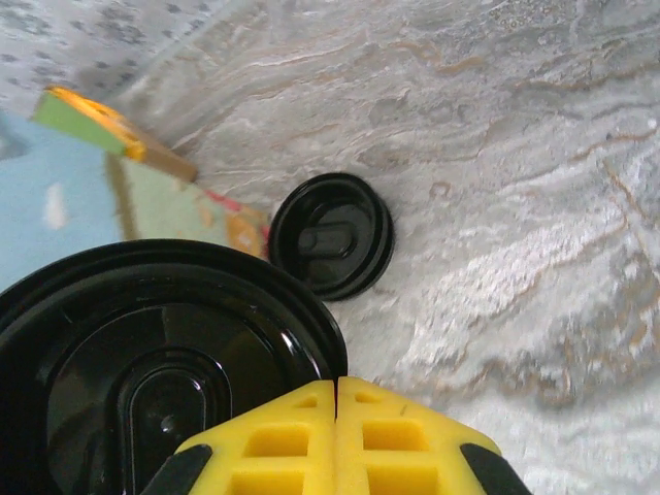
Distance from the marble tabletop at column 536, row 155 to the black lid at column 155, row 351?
24.7 cm
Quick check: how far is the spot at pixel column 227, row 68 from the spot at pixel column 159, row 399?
36.3 cm
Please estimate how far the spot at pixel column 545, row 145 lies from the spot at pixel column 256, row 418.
25.3 cm
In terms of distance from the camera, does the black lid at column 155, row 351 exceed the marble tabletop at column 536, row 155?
no
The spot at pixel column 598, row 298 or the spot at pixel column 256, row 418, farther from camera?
the spot at pixel column 598, row 298
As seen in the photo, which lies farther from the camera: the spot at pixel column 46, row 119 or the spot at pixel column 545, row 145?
the spot at pixel column 46, row 119
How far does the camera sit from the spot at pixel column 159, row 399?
10.8 cm
